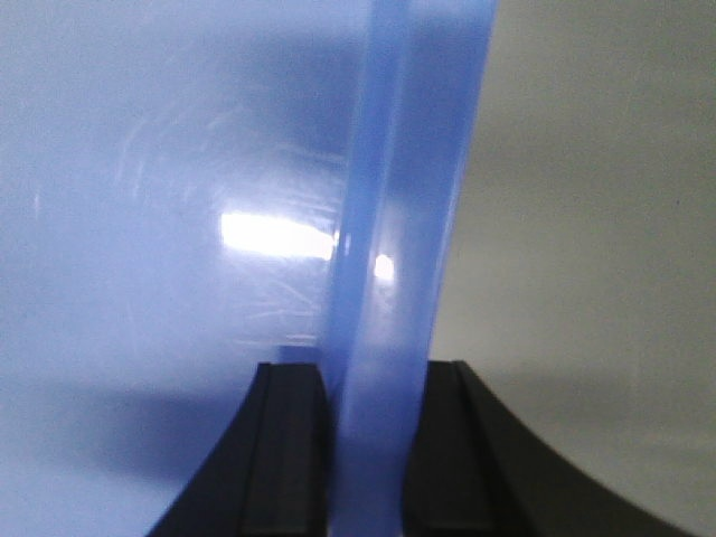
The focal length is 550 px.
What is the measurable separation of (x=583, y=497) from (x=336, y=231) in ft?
0.290

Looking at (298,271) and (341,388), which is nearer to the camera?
(341,388)

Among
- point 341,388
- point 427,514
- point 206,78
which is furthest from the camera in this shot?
point 206,78

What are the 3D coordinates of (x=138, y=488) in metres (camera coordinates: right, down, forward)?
(-0.057, 0.062, 0.145)

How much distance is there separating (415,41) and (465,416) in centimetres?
8.1

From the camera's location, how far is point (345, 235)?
0.459 ft

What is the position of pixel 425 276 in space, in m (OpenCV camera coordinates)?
(0.014, 0.005, 0.111)

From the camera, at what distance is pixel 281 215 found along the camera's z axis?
14.0 cm

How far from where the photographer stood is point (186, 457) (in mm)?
145

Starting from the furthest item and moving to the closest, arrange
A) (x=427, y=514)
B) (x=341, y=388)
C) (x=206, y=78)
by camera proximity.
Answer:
(x=206, y=78), (x=341, y=388), (x=427, y=514)

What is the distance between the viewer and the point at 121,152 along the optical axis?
136 mm

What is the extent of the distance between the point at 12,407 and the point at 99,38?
0.094 meters

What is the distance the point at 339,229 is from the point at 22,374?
87 mm

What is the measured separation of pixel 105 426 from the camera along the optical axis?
143mm

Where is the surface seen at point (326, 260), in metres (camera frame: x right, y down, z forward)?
(-0.008, 0.003, 0.142)

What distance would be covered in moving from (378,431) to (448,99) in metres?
0.062

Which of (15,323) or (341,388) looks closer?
(341,388)

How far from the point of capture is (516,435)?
0.267 ft

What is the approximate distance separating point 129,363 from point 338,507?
7.5 cm

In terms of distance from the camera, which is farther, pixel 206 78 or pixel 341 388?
pixel 206 78

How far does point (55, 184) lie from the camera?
0.136m

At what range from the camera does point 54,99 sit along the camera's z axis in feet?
0.438

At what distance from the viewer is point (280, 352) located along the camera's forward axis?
144 mm
